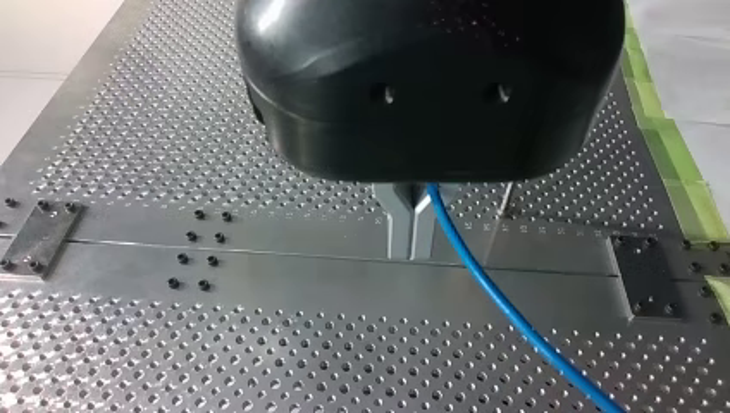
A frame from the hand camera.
The estimated depth of point column 279, row 200 from the camera is 59 centimetres.
Subtracting the depth of point column 228, row 350 from that of point column 283, row 190 gives 13 centimetres.
Relative to point column 76, row 326, point column 711, row 221 is further back by 10 centimetres.
